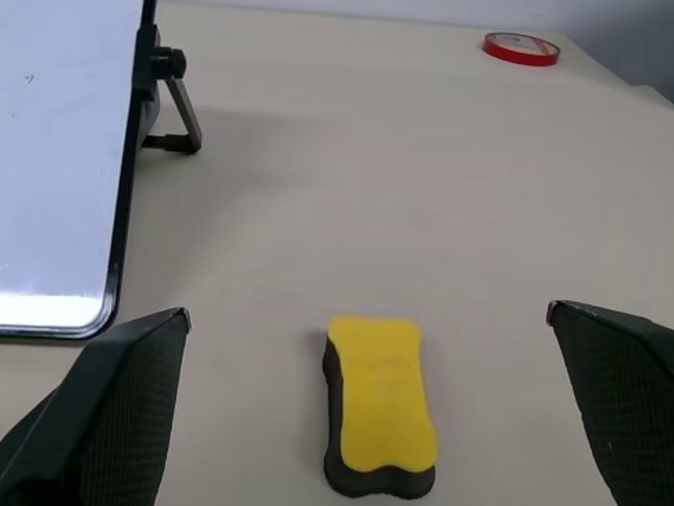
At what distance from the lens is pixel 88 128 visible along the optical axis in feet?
0.749

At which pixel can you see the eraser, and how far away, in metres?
[380, 405], 0.189 metres

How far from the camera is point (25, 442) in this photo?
58mm

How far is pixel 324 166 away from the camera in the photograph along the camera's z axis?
13.86 inches

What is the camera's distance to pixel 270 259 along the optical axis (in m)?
0.272

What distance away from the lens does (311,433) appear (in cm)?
19.8

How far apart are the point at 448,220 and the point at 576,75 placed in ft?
1.143

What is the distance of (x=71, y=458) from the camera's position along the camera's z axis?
0.186ft

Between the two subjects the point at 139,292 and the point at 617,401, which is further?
the point at 139,292

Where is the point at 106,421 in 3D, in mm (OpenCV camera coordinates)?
(-28, 20, 64)

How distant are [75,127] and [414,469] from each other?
190 mm

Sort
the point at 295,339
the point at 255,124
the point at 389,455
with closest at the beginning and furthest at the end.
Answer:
the point at 389,455 < the point at 295,339 < the point at 255,124

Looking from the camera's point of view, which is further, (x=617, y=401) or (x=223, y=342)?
(x=223, y=342)

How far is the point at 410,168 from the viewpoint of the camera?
0.365 metres

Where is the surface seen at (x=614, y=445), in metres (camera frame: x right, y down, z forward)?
(0.042, 0.029, 0.083)

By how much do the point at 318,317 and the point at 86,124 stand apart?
5.09 inches

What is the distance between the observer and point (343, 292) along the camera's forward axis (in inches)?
10.23

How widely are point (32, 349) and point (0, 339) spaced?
1.4cm
